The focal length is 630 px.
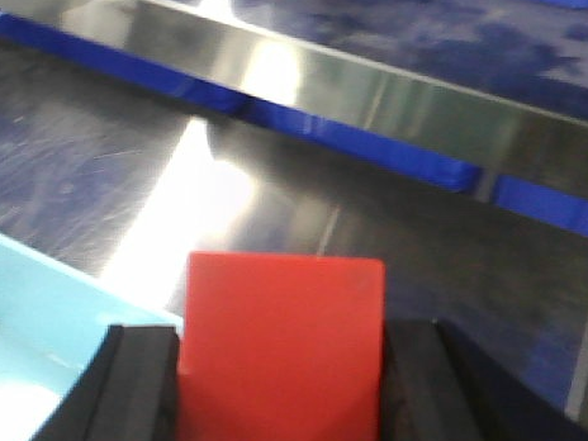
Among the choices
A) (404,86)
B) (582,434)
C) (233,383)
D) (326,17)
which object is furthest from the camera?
(326,17)

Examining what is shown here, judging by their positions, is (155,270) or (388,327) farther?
(155,270)

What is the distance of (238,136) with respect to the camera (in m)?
0.54

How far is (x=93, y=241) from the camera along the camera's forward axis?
0.46m

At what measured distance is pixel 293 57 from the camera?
1.491ft

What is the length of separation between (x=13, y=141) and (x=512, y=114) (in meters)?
0.40

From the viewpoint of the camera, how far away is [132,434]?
8.5 cm

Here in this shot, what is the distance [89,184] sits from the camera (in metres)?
0.50

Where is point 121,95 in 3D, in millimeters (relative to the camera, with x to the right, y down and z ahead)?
(-162, -117, 578)

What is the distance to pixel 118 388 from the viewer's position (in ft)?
0.31

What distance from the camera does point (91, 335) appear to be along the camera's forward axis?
1.126 ft

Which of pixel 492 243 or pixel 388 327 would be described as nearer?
pixel 388 327

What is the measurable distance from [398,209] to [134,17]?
263mm

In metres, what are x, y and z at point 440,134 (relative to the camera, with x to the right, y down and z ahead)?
(0.101, -0.059, 0.435)

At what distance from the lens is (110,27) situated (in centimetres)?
52.5

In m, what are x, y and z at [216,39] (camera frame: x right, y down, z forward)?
(-0.060, -0.140, 0.478)

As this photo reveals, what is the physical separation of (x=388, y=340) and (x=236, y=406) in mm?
28

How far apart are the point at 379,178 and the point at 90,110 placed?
26.8 cm

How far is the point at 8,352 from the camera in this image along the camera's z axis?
0.39 m

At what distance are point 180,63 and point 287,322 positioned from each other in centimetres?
43.7

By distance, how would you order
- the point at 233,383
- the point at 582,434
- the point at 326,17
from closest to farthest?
the point at 582,434 < the point at 233,383 < the point at 326,17

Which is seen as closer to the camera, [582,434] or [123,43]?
[582,434]

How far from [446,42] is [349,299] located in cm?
40.8
